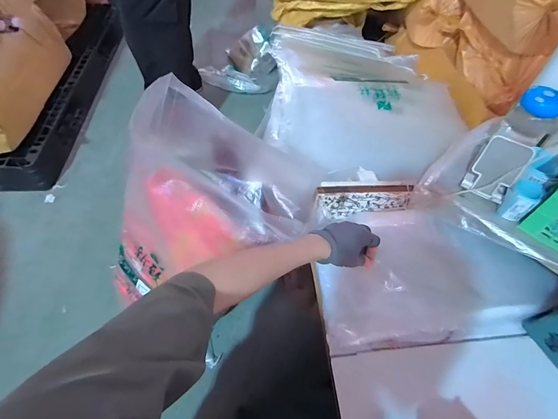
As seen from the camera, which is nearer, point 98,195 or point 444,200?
point 444,200

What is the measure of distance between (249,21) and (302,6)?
1085mm

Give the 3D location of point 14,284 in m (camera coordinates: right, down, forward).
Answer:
(-0.852, 0.241, 1.036)

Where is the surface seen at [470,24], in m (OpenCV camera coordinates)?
(0.679, -0.657, 1.144)

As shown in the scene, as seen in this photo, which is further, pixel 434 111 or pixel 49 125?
pixel 49 125

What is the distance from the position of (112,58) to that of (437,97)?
1666 mm

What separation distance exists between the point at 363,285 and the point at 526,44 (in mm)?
939

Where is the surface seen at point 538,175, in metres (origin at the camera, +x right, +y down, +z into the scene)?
(0.433, -0.056, 0.537)

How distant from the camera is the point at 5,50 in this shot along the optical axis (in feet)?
3.81

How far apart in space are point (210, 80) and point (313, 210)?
1393 millimetres

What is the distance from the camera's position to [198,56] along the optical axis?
182.3 cm

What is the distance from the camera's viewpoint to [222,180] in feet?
2.40

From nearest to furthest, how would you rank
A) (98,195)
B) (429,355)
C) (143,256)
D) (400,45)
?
(429,355) → (143,256) → (98,195) → (400,45)

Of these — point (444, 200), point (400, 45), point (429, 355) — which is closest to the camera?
point (429, 355)

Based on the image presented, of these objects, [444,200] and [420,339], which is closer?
[420,339]

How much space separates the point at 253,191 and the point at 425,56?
3.774 ft

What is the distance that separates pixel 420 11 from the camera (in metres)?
1.30

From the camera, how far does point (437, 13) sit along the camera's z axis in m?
1.27

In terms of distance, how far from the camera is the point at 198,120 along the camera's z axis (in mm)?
659

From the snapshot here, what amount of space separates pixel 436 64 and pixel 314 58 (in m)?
0.57

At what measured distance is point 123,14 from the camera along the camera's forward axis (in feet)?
3.34

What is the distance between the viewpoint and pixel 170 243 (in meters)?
0.60

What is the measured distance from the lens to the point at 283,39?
1332 millimetres
